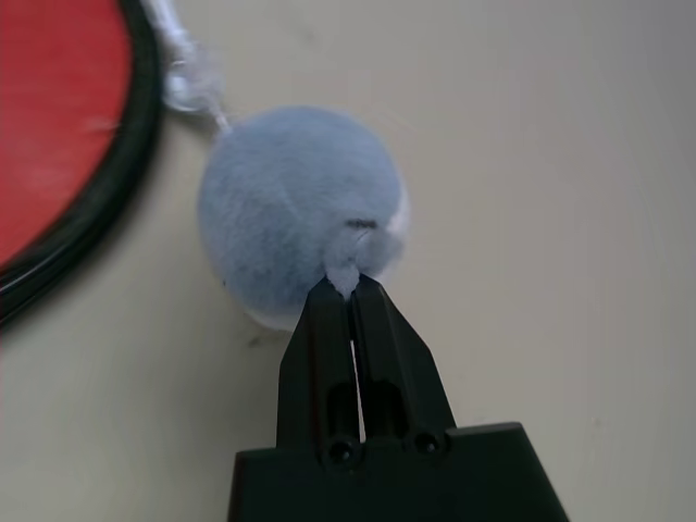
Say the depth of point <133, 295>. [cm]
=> 16 cm
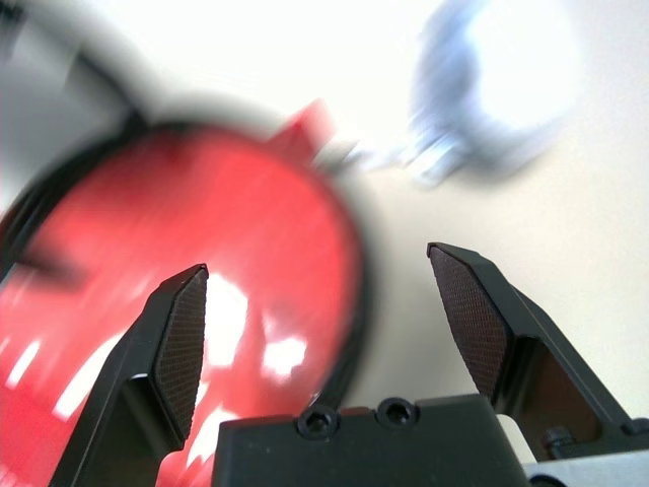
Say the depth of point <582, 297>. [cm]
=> 22 cm
